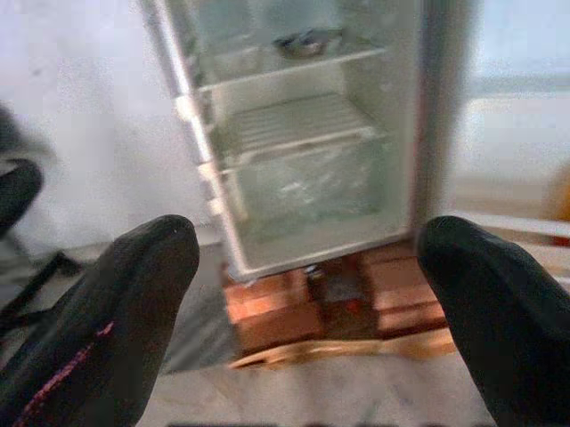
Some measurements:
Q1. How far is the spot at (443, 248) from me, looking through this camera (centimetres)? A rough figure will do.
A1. Somewhere near 9 centimetres.

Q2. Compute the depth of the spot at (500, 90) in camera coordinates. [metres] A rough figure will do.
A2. Roughly 0.52 metres from the viewpoint.

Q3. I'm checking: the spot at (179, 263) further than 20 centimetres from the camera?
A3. No.

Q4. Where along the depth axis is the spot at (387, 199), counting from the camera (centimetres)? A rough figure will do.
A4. 87 centimetres or so.

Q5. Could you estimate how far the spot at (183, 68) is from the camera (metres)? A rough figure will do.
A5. 0.52 metres, roughly.

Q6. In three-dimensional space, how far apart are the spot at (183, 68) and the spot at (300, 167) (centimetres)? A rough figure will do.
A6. ~34 centimetres

